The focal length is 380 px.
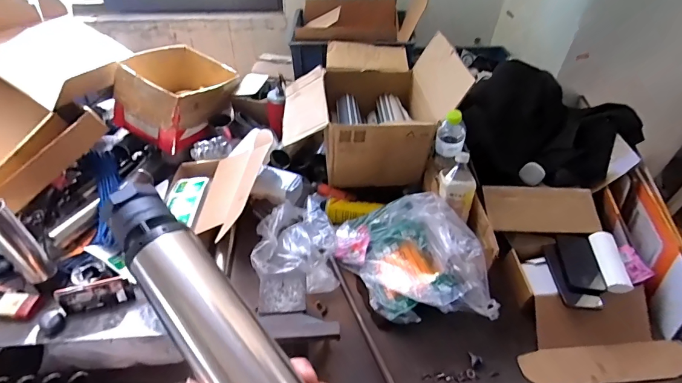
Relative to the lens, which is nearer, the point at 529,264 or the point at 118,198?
the point at 118,198

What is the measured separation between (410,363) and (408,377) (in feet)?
0.104

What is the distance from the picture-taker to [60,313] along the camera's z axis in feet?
3.137

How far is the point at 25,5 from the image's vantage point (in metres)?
1.242

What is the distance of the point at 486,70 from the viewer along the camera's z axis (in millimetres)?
1510

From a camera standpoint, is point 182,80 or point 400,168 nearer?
point 400,168

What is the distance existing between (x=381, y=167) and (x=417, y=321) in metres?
0.392

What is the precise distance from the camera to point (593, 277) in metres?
0.846

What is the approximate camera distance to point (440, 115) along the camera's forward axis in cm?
94.0

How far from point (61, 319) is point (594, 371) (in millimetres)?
1241

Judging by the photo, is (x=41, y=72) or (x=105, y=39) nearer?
(x=41, y=72)

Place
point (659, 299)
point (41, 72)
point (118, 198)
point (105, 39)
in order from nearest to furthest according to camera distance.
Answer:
point (118, 198), point (659, 299), point (41, 72), point (105, 39)

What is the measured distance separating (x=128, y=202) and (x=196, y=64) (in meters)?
1.163

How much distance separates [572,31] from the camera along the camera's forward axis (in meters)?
1.383

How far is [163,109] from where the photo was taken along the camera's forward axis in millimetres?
1098

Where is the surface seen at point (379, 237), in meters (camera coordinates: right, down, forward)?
(0.095, 0.112, 0.924)

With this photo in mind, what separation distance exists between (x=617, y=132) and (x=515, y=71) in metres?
0.318

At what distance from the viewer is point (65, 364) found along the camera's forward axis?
1.272 meters

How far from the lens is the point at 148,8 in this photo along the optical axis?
63.58 inches

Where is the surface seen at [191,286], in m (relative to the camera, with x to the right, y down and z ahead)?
(-0.127, 0.080, 0.323)

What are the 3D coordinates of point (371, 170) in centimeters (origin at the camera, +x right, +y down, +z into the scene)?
(8.0, -5.5, 99.7)

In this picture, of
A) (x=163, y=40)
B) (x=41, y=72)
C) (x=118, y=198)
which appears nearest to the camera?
(x=118, y=198)

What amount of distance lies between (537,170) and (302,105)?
2.091 feet
